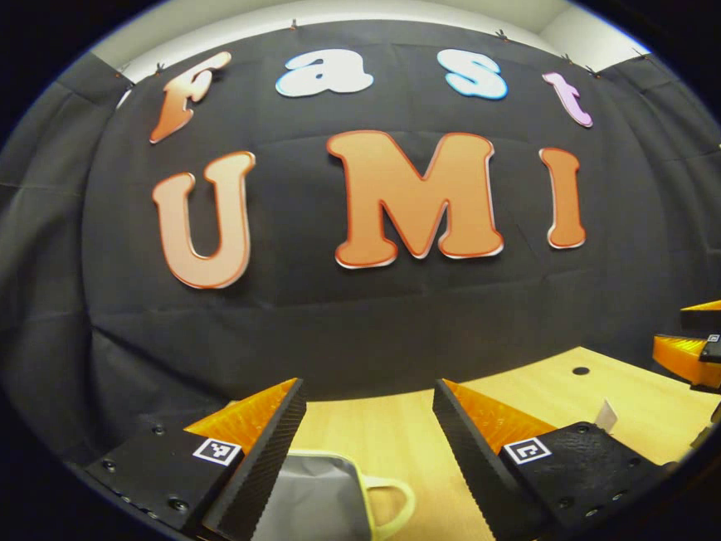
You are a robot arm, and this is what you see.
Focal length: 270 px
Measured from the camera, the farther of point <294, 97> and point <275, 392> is point <294, 97>.
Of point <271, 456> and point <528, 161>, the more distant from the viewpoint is point <528, 161>.
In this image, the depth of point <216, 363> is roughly 615 mm.
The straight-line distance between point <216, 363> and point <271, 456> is 681 mm.
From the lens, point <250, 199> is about 551 mm away.
